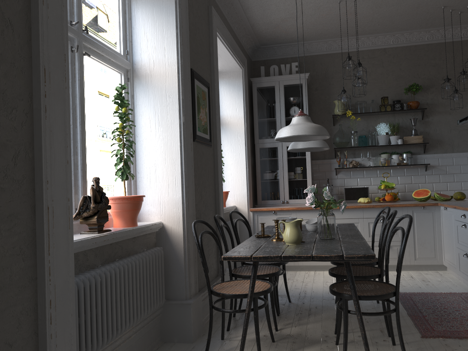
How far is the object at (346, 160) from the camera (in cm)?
600.8
